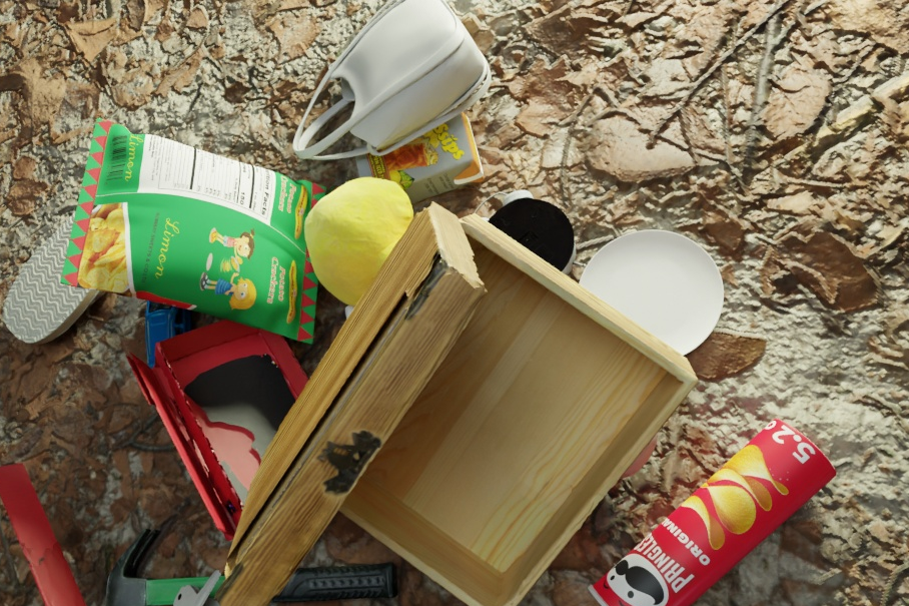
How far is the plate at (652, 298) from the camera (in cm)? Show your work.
Endpoints: (600, 248), (715, 327)
Physical size ≈ 13.5 cm
Apparent size = √((715 - 600)² + (327 - 248)²) = 140 px
Focal length ≈ 920 px
Distance from the camera = focal length · physical size / apparent size = 920 · 13.5 / 140 = 88.7 cm
